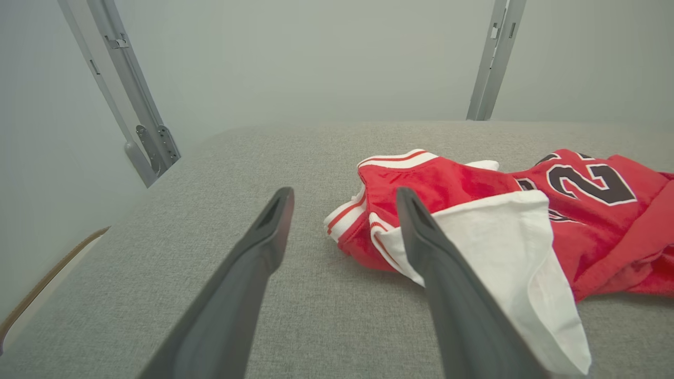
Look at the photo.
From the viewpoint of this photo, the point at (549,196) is 22 cm away.
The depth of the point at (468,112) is 78 cm.
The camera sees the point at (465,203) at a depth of 18 cm.
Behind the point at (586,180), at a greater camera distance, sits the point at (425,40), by 44 cm.
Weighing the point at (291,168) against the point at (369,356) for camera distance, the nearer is the point at (369,356).
